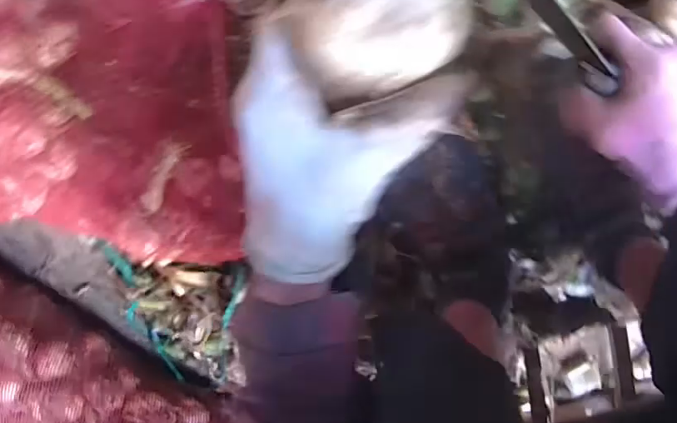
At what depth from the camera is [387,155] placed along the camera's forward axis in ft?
0.627

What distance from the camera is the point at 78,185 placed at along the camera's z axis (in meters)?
0.496

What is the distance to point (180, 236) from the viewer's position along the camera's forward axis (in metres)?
0.506

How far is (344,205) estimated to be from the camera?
204mm

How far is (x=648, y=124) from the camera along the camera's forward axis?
241 mm

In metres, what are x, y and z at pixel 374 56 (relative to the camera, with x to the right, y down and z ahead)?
(0.012, -0.055, 0.175)

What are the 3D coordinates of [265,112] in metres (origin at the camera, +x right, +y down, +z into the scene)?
(-0.029, -0.039, 0.200)

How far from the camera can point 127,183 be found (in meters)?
0.482

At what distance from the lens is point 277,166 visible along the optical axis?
0.669 feet

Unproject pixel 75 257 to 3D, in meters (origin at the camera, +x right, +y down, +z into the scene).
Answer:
(-0.344, 0.075, 0.608)

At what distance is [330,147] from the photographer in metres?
0.194

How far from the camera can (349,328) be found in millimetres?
262
